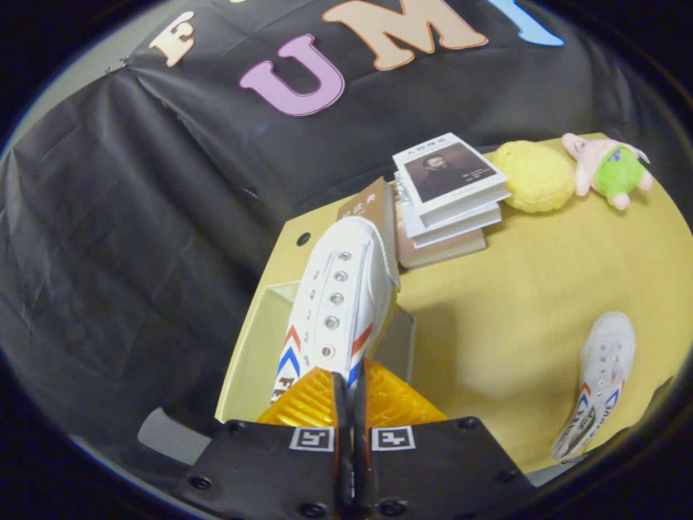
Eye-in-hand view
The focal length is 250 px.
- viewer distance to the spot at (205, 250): 0.81 metres
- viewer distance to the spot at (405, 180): 0.47 metres
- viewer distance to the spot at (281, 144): 0.80 metres
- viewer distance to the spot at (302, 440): 0.06 metres
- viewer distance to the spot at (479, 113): 0.53 metres
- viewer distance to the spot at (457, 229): 0.39 metres
